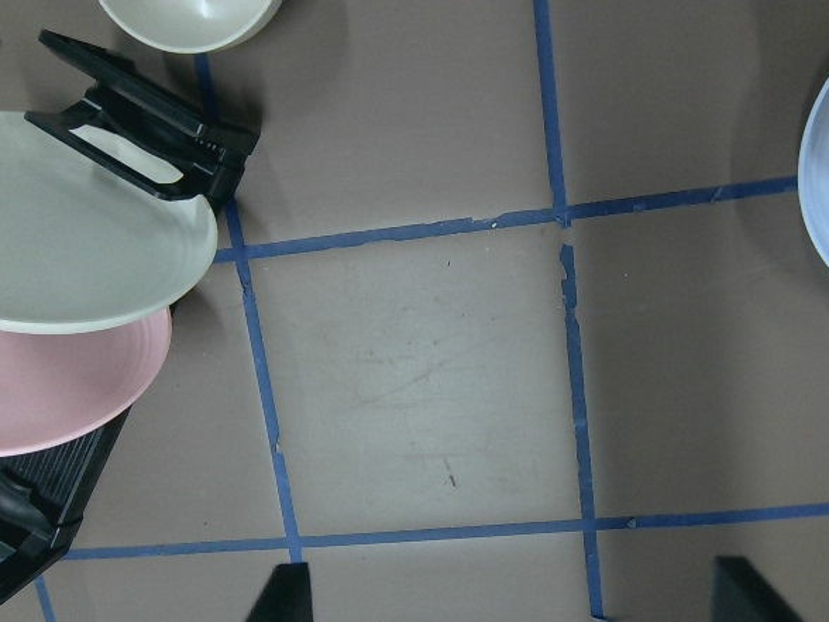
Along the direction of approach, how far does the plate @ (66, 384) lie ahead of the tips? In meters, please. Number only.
0.272
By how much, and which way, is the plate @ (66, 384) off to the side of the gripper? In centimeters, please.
left 27.2
